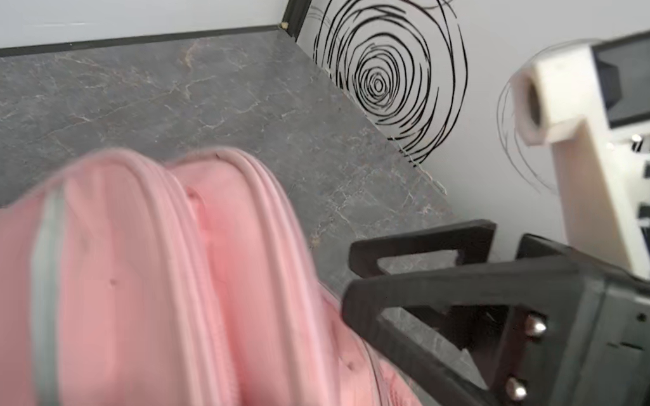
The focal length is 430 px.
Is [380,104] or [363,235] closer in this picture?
[363,235]

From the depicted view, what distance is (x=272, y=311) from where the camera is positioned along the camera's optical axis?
11.0 centimetres

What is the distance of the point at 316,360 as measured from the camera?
10.3cm

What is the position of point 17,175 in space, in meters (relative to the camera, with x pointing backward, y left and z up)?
(-0.400, 0.300, 0.024)

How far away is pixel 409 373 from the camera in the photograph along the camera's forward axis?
154mm

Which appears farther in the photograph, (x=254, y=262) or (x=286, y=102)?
(x=286, y=102)

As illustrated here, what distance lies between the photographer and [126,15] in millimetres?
599

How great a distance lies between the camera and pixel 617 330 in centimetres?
13.9

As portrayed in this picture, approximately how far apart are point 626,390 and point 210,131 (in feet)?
1.627

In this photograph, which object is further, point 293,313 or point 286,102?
point 286,102

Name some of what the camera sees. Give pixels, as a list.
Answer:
- blurred pink fabric (106, 360)

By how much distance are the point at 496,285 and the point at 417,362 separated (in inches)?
1.50

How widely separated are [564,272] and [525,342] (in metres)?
0.026

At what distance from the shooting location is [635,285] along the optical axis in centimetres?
14.1

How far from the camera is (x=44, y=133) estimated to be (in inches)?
17.40

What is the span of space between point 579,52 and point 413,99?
57.5 cm

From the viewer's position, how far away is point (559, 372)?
138mm

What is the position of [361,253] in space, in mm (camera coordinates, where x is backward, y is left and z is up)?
(-234, -19, -26)
